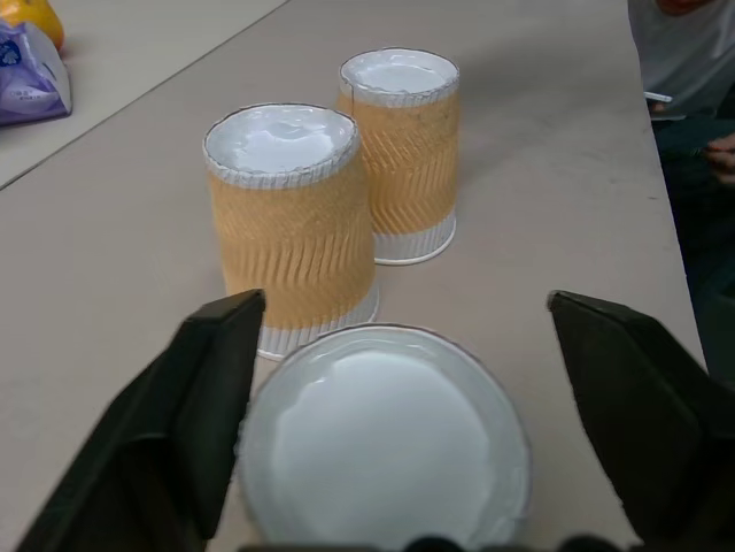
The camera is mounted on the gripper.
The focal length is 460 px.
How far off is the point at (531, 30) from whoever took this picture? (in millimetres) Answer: approximately 483 mm
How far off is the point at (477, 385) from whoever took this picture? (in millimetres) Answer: approximately 84 mm
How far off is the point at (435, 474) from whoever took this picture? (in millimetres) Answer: approximately 74 mm
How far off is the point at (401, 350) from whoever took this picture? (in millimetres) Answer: approximately 89 mm
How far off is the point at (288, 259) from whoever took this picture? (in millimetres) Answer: approximately 161 mm
